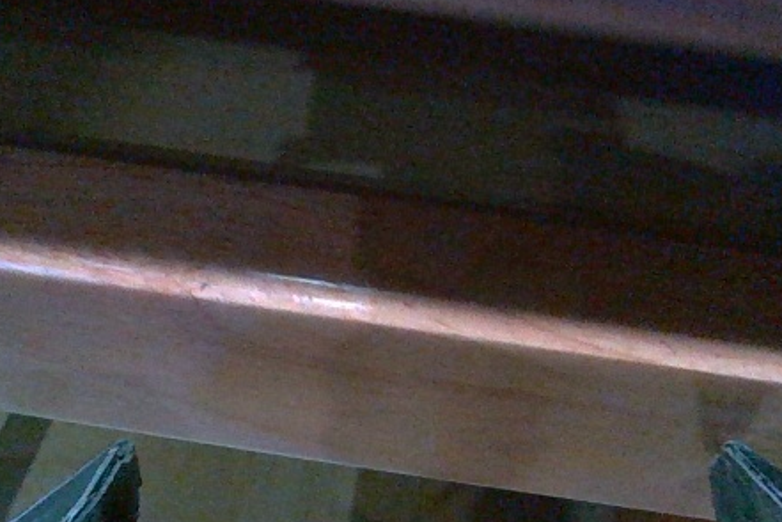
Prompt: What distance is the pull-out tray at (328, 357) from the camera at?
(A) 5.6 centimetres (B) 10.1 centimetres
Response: B

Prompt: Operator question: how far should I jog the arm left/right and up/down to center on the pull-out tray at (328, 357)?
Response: Left 1.3 centimetres; up 1.3 centimetres.

